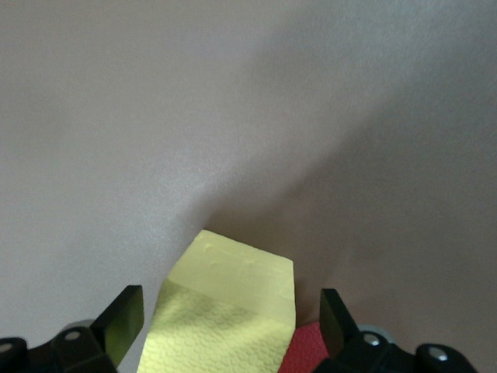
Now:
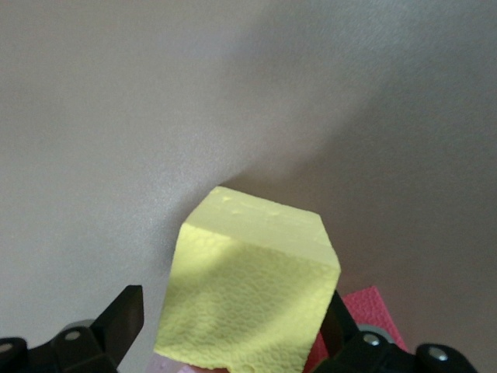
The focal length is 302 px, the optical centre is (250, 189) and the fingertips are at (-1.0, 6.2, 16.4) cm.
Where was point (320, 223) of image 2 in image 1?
[290, 271]
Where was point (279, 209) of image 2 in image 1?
[256, 256]
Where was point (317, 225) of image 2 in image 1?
[287, 274]
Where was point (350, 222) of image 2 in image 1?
[320, 268]
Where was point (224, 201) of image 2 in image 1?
[206, 249]
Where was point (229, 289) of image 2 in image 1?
[201, 336]
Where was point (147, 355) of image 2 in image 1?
out of view
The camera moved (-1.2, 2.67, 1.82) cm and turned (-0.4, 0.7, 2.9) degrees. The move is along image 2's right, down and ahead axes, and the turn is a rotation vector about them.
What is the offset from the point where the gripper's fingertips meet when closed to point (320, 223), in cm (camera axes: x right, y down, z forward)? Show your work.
Same point in image 1: (290, 271)
Lens distortion: small
Without the rotation = (290, 271) rotated by (0.4, -0.7, -2.9) degrees = (290, 267)
Disparity in y = 267 − 223 = 44 px
Pixels from centre = 267 − 189 = 78 px
Depth = (focal length × move down − pixels from centre × move ahead) ÷ disparity = (302 × 2.67 − 78 × 1.82) ÷ 44 = (806.34 − 141.96) ÷ 44 = 664.38 ÷ 44 = 15.1 cm
Right of the camera = (x − centre x) × depth ÷ focal length = (320 − 250) × 15.1 ÷ 302 = 3.5 cm
Down from the camera = (y − centre y) × depth ÷ focal length = (223 − 189) × 15.1 ÷ 302 = 1.7 cm
From the fingertips = (right, down, depth) − fingertips = (3.5, 1.7, 15.1) − (-1.0, 6.2, 16.4) = (4.5, -4.5, -1.3) cm
Between the fingers? no
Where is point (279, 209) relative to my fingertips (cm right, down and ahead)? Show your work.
Same point in image 1: (256, 256)
Lens distortion: small
Without the rotation = (256, 256) rotated by (0.4, -0.7, -2.9) degrees = (256, 253)
Disparity in y = 253 − 209 = 44 px
Pixels from centre = 253 − 189 = 64 px
Depth = (focal length × move down − pixels from centre × move ahead) ÷ disparity = (302 × 2.67 − 64 × 1.82) ÷ 44 = (806.34 − 116.48) ÷ 44 = 689.86 ÷ 44 = 15.7 cm
Right of the camera = (x − centre x) × depth ÷ focal length = (279 − 250) × 15.7 ÷ 302 = 1.5 cm
Down from the camera = (y − centre y) × depth ÷ focal length = (209 − 189) × 15.7 ÷ 302 = 1.0 cm
From the fingertips = (right, down, depth) − fingertips = (1.5, 1.0, 15.7) − (-1.0, 6.2, 16.4) = (2.5, -5.2, -0.7) cm
Between the fingers? no
